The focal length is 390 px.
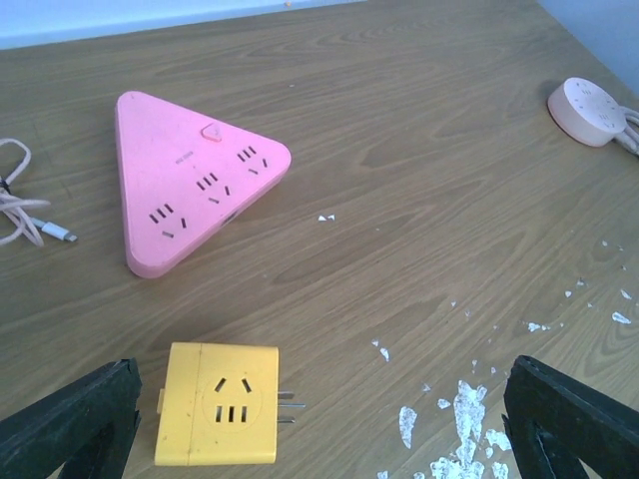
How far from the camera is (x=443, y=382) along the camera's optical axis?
306mm

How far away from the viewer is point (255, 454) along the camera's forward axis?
19.4cm

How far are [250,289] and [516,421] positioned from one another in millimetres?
229

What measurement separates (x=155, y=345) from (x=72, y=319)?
5.5 centimetres

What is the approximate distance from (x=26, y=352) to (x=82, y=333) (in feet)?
0.10

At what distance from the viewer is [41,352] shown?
23.8 cm

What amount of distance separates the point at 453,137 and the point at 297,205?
22.3cm

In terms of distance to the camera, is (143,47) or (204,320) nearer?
(204,320)

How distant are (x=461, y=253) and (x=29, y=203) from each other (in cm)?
34.1

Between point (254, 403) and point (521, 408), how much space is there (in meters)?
0.15

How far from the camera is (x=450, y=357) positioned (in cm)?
31.8

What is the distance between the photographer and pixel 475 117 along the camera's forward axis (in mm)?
480

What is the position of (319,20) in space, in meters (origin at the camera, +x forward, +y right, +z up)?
(0.478, 0.001, 0.275)

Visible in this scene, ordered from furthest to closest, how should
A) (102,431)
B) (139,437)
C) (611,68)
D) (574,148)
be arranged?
(611,68)
(574,148)
(139,437)
(102,431)

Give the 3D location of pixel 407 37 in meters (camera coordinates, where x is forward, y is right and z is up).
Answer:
(0.519, 0.120, 0.276)

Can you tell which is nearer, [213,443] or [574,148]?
[213,443]

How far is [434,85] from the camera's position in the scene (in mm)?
486

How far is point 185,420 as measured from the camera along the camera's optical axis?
0.19m

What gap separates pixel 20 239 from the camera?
26.5 centimetres

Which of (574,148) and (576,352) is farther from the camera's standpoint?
(574,148)

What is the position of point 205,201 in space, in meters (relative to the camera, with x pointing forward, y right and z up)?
(0.281, -0.081, 0.031)

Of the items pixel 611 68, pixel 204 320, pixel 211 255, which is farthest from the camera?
pixel 611 68

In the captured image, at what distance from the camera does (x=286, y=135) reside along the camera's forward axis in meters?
0.38
